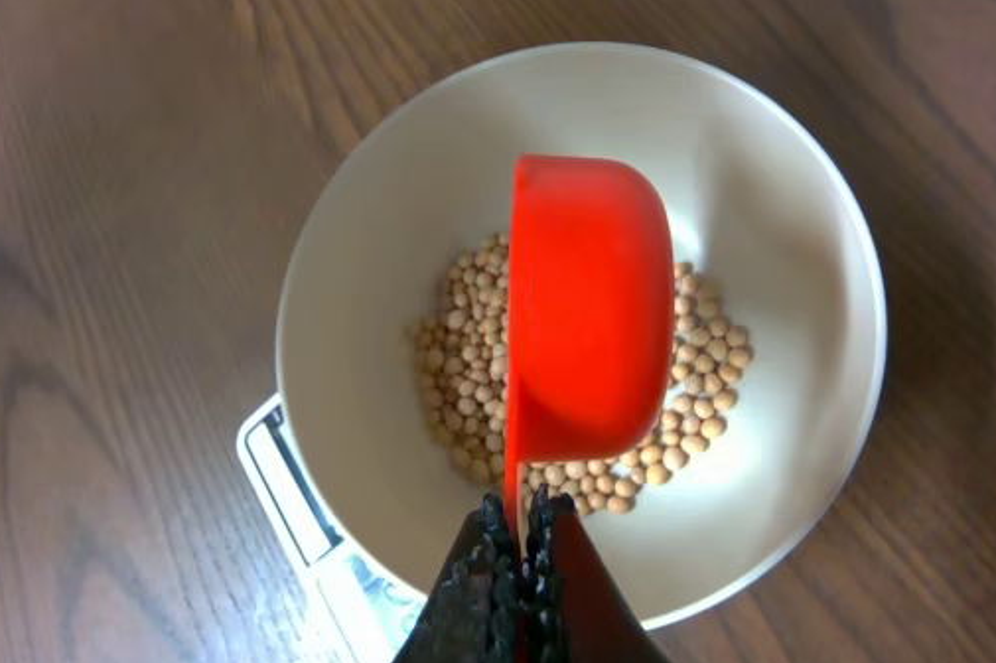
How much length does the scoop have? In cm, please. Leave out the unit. 5.4
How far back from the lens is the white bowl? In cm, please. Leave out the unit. 20.2
